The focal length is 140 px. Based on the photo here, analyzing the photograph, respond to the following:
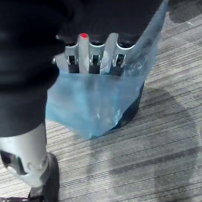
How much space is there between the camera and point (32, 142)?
128 mm

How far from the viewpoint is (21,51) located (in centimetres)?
6.9

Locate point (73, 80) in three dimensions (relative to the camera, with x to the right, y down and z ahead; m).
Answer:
(-0.039, -0.029, 0.186)

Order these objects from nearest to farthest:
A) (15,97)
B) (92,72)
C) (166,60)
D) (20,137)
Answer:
(15,97) < (20,137) < (92,72) < (166,60)

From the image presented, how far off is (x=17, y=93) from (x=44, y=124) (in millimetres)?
60

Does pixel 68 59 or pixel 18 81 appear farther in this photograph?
pixel 68 59

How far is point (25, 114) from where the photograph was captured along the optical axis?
4.01 inches

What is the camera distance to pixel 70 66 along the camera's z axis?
0.169 metres

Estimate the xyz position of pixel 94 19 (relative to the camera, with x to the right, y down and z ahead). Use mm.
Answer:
(-3, -39, 66)

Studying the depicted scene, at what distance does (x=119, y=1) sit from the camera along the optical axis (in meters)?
0.061

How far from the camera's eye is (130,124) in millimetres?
368

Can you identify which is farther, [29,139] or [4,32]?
[29,139]

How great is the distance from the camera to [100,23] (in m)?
0.069

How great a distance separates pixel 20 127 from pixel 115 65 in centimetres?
13.2

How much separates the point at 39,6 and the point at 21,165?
0.487ft

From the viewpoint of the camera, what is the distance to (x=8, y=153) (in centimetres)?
12.2

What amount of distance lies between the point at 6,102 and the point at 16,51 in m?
0.038

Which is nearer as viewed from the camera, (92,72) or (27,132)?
(27,132)

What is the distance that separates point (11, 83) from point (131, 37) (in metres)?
0.078

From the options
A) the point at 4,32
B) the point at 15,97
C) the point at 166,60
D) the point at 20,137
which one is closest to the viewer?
the point at 4,32

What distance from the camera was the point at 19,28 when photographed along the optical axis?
63 mm

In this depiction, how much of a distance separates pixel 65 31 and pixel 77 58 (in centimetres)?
7.9

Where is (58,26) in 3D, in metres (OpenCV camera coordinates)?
(-0.019, -0.034, 0.061)
